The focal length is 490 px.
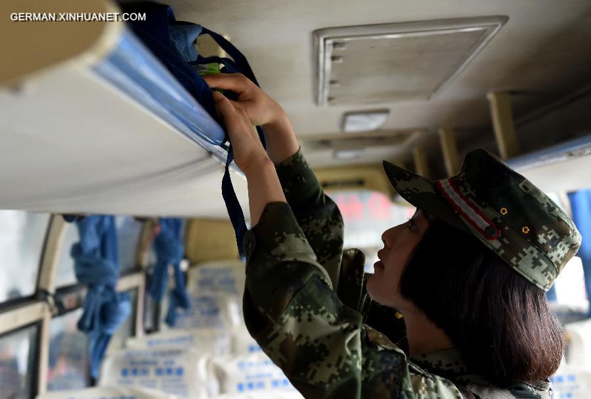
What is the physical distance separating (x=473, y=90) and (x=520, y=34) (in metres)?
0.82

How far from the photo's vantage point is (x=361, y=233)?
6363mm

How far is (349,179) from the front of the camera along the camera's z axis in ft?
19.0

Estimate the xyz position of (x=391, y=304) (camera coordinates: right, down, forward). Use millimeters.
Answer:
(291, 318, 1496)

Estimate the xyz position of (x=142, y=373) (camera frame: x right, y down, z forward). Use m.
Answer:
(-1.03, 1.17, 3.32)

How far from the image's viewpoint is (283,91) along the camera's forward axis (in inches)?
96.7

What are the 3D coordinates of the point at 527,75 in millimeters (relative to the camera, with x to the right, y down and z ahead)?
(1125, -602, 2395)

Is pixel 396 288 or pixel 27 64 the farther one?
pixel 396 288

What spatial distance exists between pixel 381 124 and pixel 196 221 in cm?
331

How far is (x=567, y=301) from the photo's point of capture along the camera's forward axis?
474cm

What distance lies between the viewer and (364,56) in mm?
1959

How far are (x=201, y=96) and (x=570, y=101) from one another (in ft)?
8.44

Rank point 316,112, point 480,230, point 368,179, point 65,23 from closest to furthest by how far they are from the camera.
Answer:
point 65,23 < point 480,230 < point 316,112 < point 368,179

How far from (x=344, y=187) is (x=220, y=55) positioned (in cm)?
417

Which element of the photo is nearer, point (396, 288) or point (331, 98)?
point (396, 288)

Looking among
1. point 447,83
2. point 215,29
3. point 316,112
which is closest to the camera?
point 215,29

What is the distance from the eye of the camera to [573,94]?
2730 millimetres

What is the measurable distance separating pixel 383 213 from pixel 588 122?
12.1ft

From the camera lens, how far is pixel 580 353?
3.46m

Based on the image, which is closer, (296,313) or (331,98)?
(296,313)

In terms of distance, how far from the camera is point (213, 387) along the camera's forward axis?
127 inches

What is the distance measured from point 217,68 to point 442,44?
1035 millimetres

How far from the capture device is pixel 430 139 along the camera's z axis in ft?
13.8
